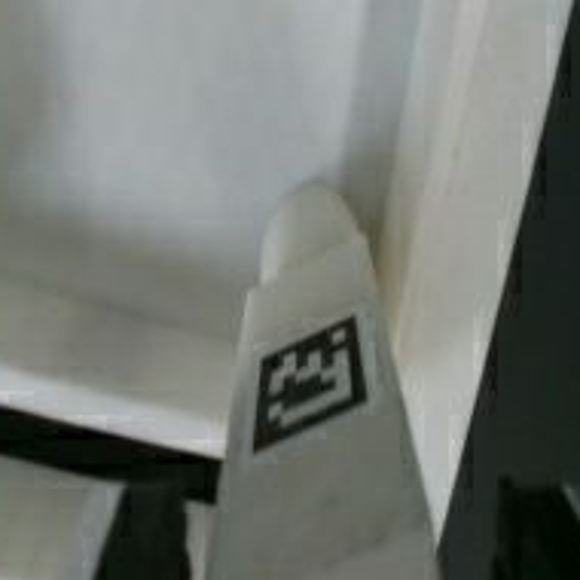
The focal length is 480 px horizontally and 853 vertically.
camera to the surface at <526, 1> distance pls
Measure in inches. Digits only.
4.4
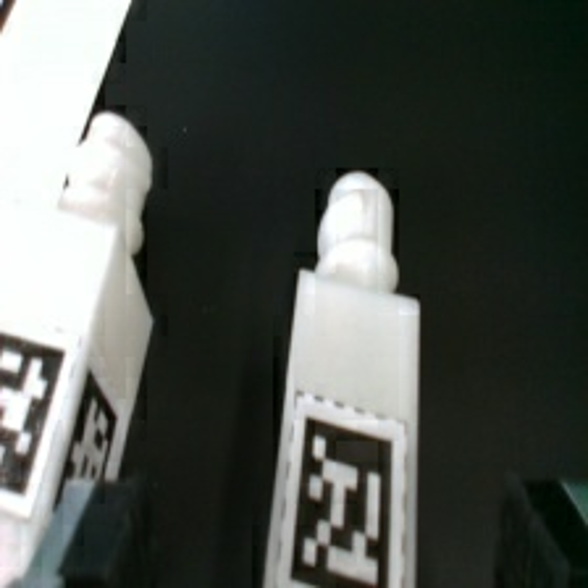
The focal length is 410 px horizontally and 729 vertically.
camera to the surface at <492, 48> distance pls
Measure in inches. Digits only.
6.8
